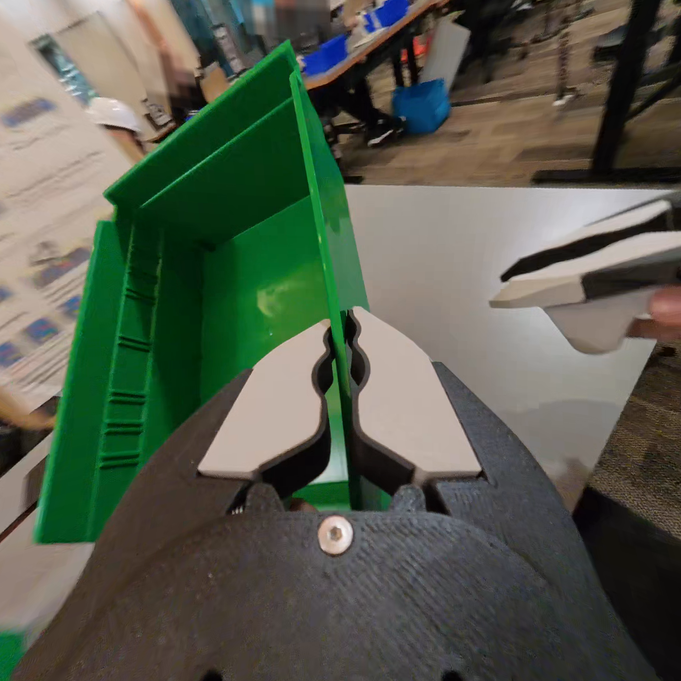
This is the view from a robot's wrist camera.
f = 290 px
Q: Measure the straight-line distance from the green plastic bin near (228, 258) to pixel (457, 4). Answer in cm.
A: About 354.9 cm
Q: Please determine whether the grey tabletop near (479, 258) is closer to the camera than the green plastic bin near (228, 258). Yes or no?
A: No
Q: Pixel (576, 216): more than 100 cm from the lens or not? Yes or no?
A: No
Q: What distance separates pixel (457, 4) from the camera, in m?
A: About 2.362 m
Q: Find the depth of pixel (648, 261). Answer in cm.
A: About 13.1 cm
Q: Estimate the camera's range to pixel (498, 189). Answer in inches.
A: About 20.1 in
